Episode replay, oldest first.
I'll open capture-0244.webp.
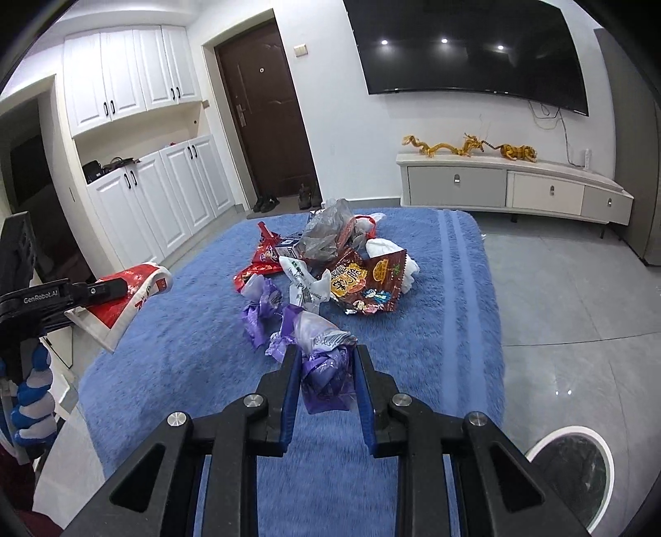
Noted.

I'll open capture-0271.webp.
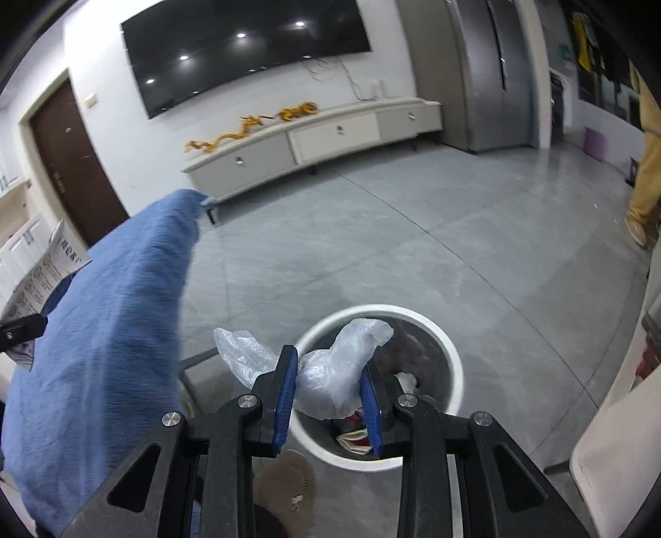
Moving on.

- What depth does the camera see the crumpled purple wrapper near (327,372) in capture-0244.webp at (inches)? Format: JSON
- {"estimate_in": 4.2}
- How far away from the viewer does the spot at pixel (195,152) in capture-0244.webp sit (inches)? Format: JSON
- {"estimate_in": 74.0}
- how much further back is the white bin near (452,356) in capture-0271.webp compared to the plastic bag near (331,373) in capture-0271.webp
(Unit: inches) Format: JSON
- {"estimate_in": 8.0}
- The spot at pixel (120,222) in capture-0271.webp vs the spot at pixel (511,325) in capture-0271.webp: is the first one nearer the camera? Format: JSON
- {"estimate": false}
